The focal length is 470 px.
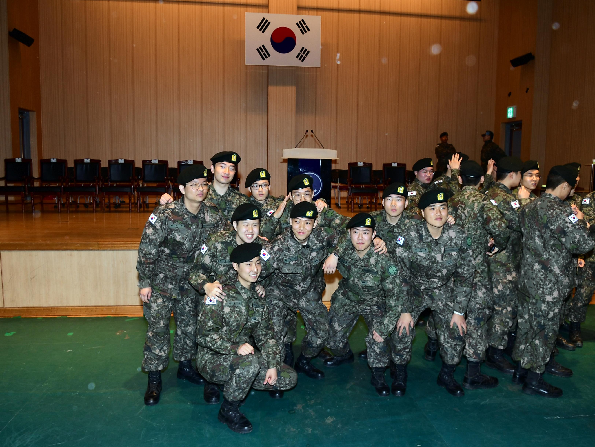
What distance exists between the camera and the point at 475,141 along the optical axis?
1353 centimetres

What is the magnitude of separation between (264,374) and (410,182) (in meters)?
8.35

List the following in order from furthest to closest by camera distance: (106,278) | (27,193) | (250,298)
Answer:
(27,193) > (106,278) > (250,298)

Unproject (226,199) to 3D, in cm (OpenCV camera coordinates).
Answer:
(-63, -21, 419)

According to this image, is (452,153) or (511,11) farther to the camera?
(511,11)

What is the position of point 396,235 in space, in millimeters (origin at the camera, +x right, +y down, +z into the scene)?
(789, 96, 3704)

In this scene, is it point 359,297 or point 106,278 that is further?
point 106,278

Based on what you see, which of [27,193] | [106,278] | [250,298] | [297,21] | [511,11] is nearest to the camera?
[250,298]

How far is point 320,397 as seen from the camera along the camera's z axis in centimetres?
343

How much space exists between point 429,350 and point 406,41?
36.0 feet

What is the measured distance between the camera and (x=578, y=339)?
14.6 ft

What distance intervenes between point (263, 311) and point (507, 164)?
2419 mm

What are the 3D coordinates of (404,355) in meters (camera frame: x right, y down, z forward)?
(0.80, 0.99, 3.47)

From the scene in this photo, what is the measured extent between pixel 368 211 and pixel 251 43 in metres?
4.79

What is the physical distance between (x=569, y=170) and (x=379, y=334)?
184 cm

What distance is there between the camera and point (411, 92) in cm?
1314

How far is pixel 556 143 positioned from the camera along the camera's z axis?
11.3 meters

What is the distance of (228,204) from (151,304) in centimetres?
116

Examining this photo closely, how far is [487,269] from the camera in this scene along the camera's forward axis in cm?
376

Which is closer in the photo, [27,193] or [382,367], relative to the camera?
[382,367]

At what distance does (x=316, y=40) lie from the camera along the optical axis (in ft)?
35.7

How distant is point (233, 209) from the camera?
4.16 metres

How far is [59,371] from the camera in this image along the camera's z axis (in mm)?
3861
